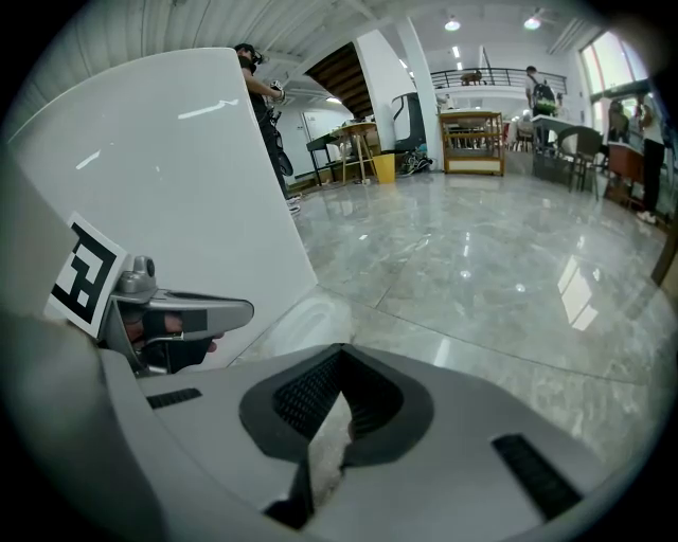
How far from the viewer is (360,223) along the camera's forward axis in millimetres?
685

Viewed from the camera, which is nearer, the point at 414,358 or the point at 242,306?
the point at 242,306

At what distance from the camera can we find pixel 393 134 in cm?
232.0

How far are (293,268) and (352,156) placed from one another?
283.6cm

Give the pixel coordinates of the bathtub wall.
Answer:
[179, 179]

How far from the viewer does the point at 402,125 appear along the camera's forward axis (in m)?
2.069

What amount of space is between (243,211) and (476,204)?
2.967 ft

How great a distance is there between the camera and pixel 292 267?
342 millimetres

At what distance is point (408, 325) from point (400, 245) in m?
0.277

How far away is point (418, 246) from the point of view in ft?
1.427

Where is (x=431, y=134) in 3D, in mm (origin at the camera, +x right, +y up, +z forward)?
(1241, 1819, 1620)

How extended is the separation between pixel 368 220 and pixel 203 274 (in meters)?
0.634

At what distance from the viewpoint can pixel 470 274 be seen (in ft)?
0.966

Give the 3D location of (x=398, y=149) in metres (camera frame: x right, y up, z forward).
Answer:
(1.029, 2.093, 2.347)

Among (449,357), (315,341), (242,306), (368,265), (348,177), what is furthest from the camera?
(348,177)

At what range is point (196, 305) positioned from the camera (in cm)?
11.3

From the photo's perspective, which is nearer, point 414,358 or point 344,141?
point 414,358

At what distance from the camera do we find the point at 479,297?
0.804 feet
